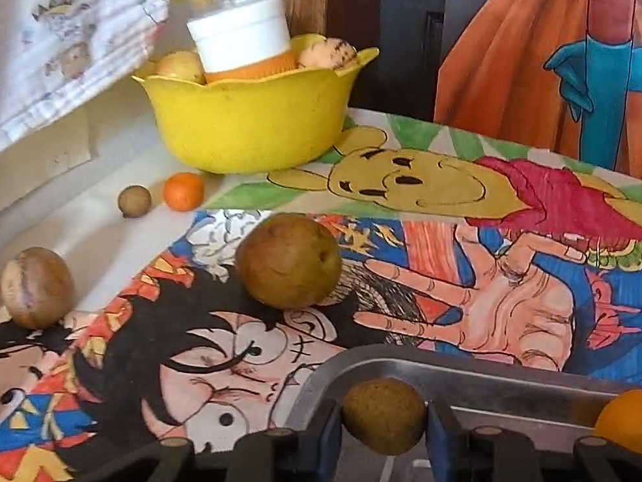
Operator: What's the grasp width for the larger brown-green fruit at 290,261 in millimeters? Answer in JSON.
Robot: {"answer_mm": 55}
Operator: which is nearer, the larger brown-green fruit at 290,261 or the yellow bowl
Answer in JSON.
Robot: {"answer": "larger brown-green fruit"}
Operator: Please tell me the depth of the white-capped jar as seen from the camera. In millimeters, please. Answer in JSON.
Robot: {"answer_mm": 335}
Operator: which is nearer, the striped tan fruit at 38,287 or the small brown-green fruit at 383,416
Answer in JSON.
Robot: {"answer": "small brown-green fruit"}
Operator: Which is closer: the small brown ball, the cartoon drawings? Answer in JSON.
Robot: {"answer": "cartoon drawings"}
